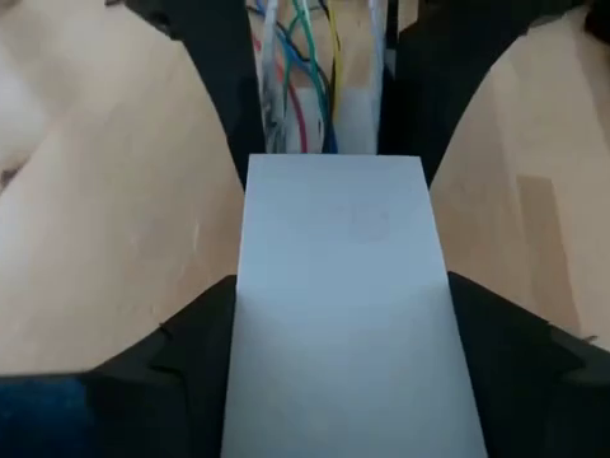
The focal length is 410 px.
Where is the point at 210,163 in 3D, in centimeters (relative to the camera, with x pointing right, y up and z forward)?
(-4.4, 3.1, 19.4)

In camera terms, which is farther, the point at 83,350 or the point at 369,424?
the point at 83,350

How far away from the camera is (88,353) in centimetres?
14.2

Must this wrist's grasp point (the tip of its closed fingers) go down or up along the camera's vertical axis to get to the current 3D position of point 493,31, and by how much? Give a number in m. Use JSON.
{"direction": "up", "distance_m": 0.070}

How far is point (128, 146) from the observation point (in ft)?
0.66

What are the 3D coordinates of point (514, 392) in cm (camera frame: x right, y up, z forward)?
(3.9, -3.0, 7.7)

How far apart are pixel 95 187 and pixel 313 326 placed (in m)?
0.14

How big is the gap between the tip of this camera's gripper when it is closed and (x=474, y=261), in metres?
0.08

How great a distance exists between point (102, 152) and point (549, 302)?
0.20 metres

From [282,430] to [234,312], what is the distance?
1.07 inches

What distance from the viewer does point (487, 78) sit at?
0.23 m

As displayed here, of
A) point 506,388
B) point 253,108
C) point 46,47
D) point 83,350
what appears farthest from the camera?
point 46,47

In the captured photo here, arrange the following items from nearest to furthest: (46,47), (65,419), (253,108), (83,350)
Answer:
(65,419) < (253,108) < (83,350) < (46,47)

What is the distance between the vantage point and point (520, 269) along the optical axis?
0.16m

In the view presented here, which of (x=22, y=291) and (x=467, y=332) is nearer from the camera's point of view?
(x=467, y=332)

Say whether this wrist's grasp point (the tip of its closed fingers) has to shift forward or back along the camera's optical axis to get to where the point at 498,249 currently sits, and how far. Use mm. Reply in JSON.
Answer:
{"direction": "forward", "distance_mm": 54}

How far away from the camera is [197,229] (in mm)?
172

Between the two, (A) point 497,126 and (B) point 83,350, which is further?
(A) point 497,126

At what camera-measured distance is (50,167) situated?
0.20m

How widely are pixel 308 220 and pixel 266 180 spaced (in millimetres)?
18

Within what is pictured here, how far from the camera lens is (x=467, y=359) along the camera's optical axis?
3.61 inches

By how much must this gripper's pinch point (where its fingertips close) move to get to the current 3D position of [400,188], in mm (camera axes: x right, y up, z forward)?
(16, 30, 4)

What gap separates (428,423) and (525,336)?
26 mm

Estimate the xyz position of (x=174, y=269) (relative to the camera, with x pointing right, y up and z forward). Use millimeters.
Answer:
(-51, -16, 161)

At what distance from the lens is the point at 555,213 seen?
0.17m

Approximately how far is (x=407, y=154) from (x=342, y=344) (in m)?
0.07

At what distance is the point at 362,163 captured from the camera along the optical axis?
11.8cm
